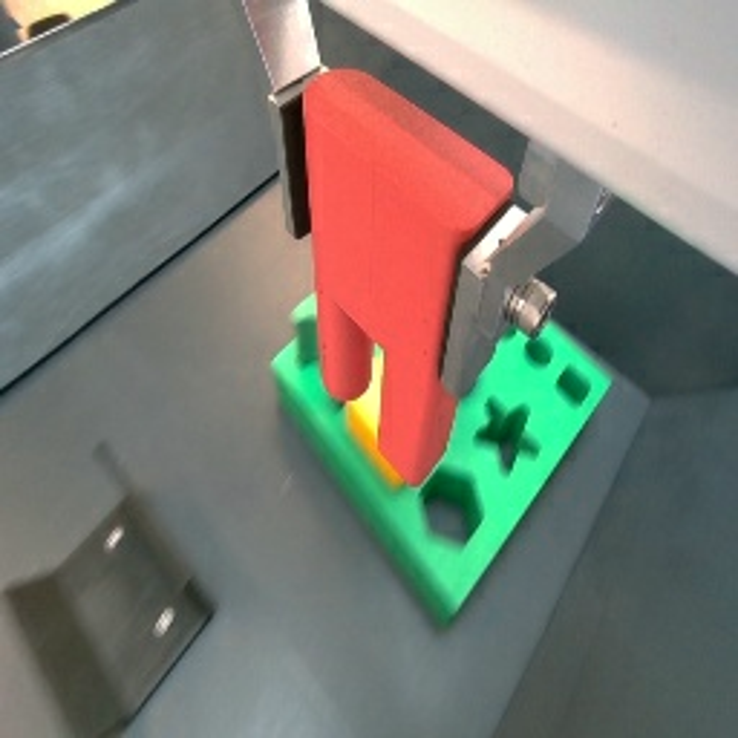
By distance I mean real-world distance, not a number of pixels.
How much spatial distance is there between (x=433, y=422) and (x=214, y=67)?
55.2cm

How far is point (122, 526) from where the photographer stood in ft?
1.298

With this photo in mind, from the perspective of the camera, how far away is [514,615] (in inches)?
14.89

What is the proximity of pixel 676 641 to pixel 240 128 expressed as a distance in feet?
1.965

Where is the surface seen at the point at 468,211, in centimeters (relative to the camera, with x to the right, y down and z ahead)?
(2.6, -2.9, 11.0)

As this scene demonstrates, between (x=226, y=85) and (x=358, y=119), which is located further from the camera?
(x=226, y=85)

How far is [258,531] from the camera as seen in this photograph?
0.404 metres

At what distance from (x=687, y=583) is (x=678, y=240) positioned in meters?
0.229

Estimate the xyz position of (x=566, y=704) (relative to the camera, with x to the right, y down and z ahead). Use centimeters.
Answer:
(14.7, 18.0, 31.8)

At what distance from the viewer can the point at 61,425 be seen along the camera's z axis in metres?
0.444

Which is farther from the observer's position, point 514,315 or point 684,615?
point 684,615

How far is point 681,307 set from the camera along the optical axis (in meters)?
0.426

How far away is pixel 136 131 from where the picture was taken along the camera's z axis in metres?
0.520

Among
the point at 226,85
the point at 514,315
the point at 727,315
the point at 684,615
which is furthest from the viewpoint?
the point at 226,85

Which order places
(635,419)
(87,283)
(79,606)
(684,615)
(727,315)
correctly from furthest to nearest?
(87,283)
(635,419)
(727,315)
(79,606)
(684,615)

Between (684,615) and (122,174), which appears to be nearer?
(684,615)

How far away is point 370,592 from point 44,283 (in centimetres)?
41.2

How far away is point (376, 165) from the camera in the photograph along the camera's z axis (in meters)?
0.120

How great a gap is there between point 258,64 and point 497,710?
2.013 ft

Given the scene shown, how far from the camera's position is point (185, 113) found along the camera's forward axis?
54.9 centimetres

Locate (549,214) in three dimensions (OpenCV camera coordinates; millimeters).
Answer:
(38, -24, 91)

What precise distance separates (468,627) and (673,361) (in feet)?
0.947

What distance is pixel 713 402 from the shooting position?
16.46 inches
